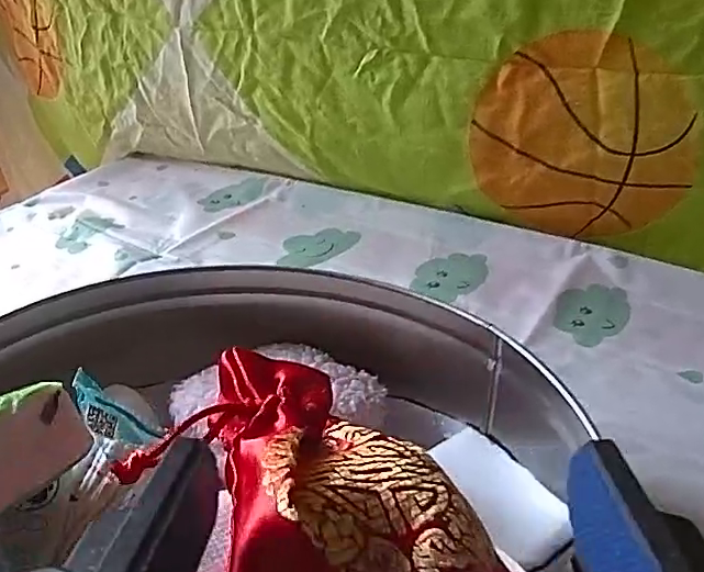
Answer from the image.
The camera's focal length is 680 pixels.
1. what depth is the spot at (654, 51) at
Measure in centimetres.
From the lens, the spot at (654, 51) is about 33.2 cm away.
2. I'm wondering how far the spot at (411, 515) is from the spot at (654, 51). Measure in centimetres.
The estimated distance from the spot at (411, 515) to the spot at (654, 51) is 30.6 cm.
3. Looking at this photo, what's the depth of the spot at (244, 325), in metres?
The spot at (244, 325) is at a depth of 0.298 m.
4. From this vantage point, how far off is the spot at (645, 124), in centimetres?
The distance from the camera to the spot at (645, 124) is 35.9 cm.
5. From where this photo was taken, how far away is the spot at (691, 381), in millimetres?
The spot at (691, 381) is at a depth of 312 mm.
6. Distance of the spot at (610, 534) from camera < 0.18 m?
Yep
